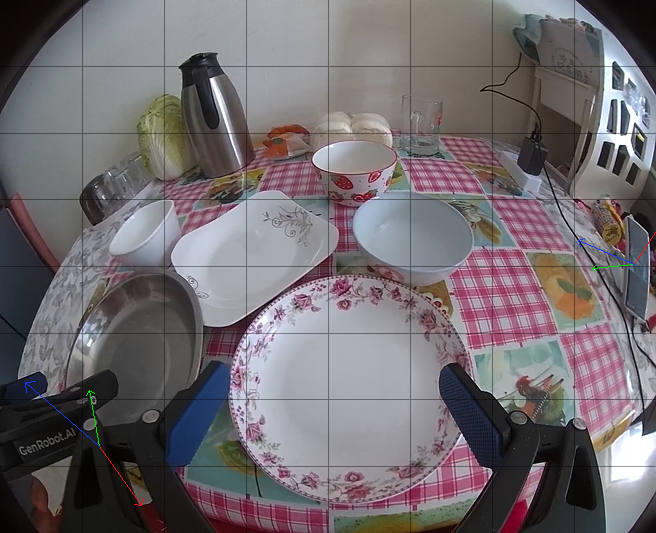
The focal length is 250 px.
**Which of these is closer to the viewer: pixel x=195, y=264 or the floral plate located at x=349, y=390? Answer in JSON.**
{"value": "floral plate located at x=349, y=390"}

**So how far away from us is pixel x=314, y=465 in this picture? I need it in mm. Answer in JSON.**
{"value_mm": 143}

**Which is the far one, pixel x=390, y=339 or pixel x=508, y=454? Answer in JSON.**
{"value": "pixel x=390, y=339"}

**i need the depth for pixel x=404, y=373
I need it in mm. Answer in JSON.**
{"value_mm": 184}

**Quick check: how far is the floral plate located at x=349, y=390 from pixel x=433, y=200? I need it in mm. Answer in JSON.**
{"value_mm": 202}

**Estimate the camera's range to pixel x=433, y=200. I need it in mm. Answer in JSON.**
{"value_mm": 239}

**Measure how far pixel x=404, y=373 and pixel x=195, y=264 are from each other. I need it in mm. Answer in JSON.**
{"value_mm": 251}

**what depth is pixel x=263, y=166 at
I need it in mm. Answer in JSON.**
{"value_mm": 431}

